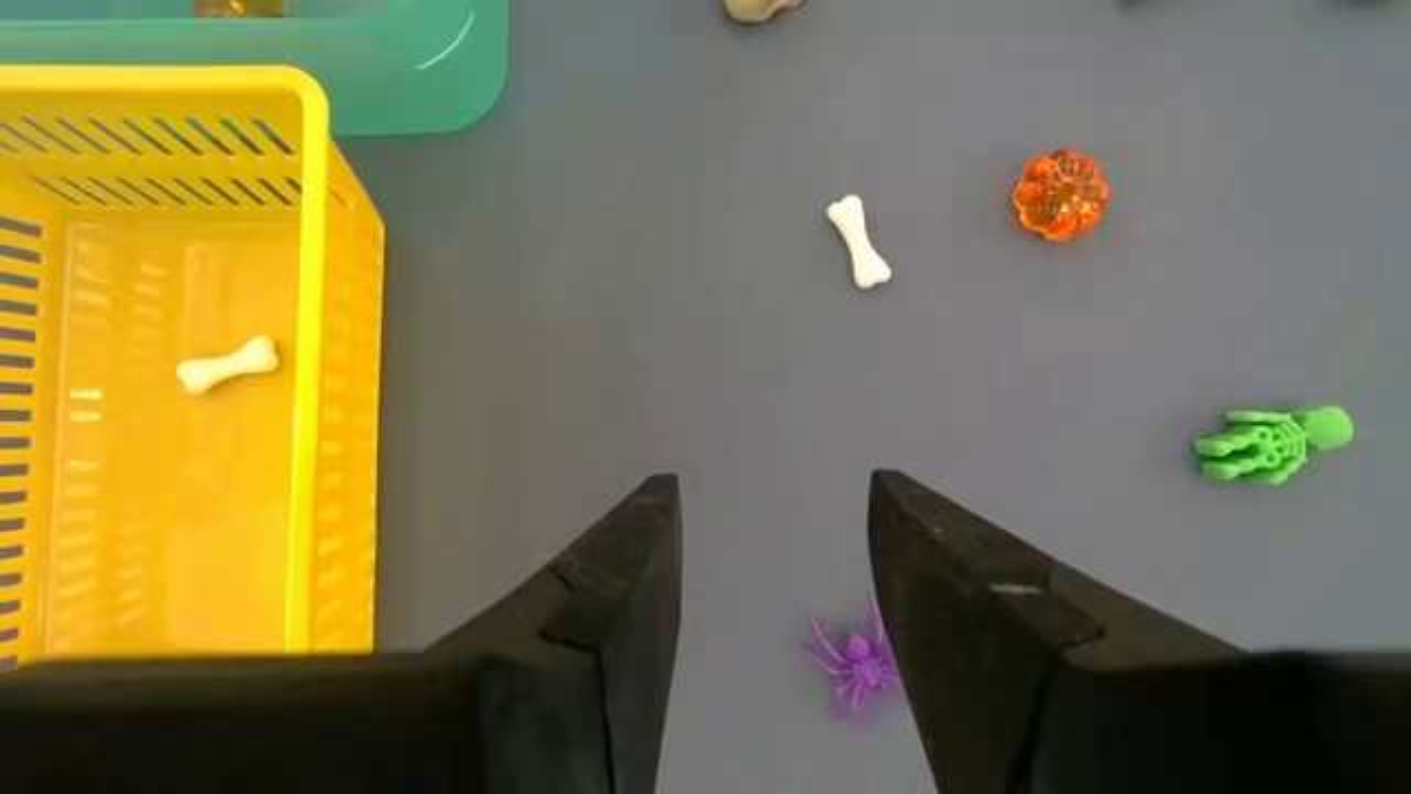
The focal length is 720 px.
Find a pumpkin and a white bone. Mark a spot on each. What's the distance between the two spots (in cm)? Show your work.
Pumpkin: at (1059, 195), depth ≈ 19.0 cm
White bone: at (228, 367), depth ≈ 19.0 cm
Difference in the image plane ≈ 22.7 cm
Depth difference = 19.0 - 19.0 = 0.0 cm
Total distance = √(difference in the image plane² + depth difference²) = √(22.7² + 0.0²) = 22.7 cm
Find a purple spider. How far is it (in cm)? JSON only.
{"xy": [854, 664], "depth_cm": 18.9}
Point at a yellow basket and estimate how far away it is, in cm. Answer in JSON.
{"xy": [155, 100], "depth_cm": 14.7}
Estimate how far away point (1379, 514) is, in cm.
19.1
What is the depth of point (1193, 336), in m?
0.194
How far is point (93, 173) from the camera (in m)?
0.177
